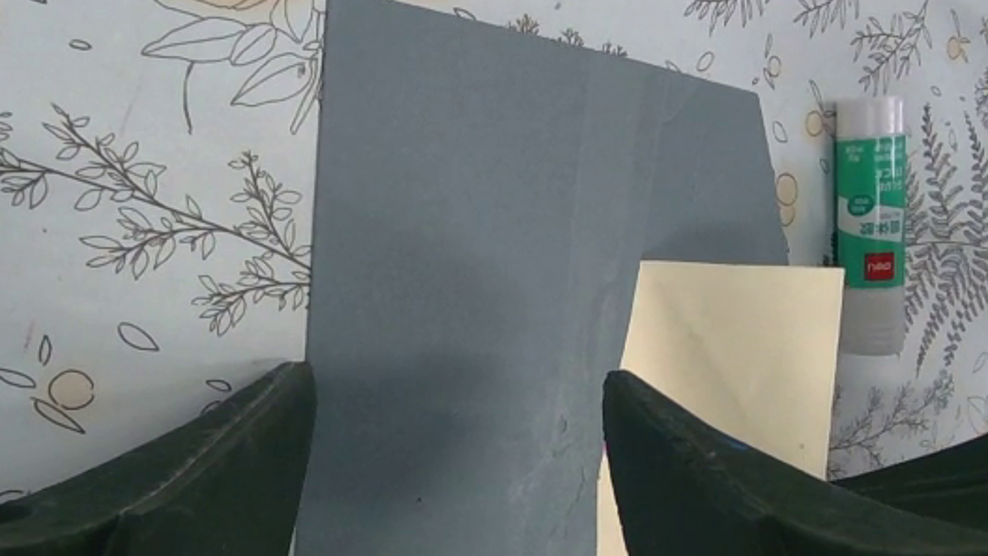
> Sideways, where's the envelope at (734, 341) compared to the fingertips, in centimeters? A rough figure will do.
right 8cm
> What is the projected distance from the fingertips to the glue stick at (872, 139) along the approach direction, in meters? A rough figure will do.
0.10m
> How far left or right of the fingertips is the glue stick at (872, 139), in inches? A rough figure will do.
right 5in
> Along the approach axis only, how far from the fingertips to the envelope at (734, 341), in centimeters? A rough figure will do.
4cm
